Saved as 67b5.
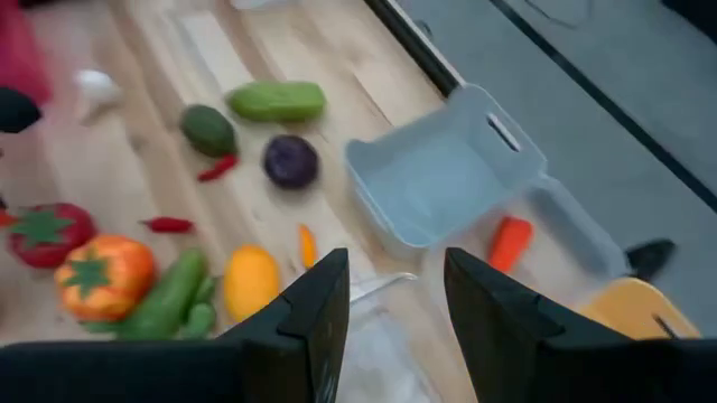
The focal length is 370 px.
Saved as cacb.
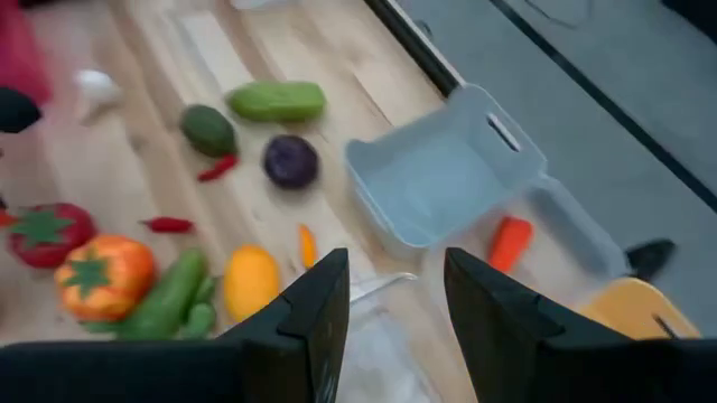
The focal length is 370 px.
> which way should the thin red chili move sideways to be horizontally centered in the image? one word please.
right
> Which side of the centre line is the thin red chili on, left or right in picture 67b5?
left
